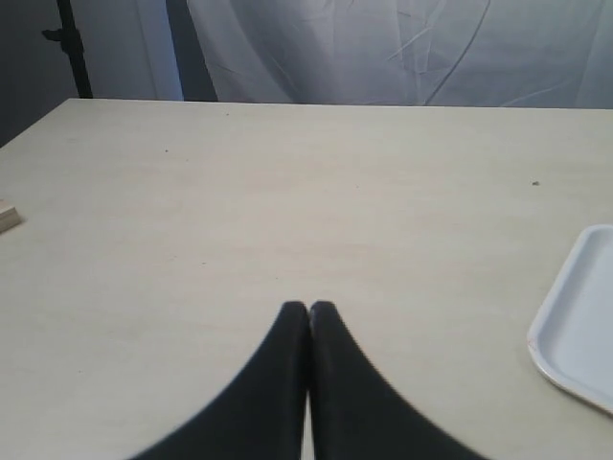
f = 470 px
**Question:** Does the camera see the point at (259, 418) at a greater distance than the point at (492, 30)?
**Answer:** no

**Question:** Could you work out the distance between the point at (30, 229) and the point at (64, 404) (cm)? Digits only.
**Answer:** 20.2

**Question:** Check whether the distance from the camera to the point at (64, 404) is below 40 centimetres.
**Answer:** yes

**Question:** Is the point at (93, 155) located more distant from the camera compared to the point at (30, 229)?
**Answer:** yes

